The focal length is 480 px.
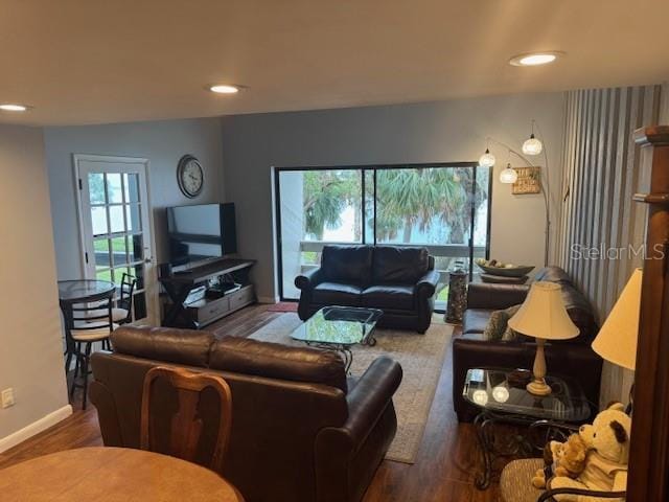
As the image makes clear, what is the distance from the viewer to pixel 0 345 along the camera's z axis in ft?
10.5

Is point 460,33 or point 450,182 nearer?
point 460,33

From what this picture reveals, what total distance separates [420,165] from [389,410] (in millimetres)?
3975

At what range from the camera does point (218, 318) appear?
245 inches

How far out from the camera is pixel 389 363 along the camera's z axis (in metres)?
2.96

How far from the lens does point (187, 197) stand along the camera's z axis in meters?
6.30

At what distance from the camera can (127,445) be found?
2.73 meters

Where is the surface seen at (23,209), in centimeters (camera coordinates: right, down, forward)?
(-213, -28, 332)

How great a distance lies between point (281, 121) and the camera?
672 cm

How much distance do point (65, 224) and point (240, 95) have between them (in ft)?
9.90

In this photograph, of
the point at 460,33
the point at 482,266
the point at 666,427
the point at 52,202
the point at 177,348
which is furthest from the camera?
the point at 482,266

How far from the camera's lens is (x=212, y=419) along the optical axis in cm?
243

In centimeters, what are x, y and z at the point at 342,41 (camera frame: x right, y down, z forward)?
(2, -63, 146)

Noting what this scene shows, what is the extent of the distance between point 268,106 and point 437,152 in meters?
3.88

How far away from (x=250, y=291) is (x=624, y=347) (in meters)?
5.77

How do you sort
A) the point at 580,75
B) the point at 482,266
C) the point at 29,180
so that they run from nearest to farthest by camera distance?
the point at 580,75, the point at 29,180, the point at 482,266

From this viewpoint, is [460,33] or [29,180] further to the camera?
[29,180]

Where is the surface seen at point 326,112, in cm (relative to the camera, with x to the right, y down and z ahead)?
(-11, -186, 650)

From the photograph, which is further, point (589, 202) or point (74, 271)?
point (74, 271)

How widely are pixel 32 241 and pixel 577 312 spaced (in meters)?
3.73

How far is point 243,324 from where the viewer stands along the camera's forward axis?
603 cm

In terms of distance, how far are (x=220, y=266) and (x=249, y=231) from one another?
856 millimetres

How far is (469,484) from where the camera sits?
282 centimetres
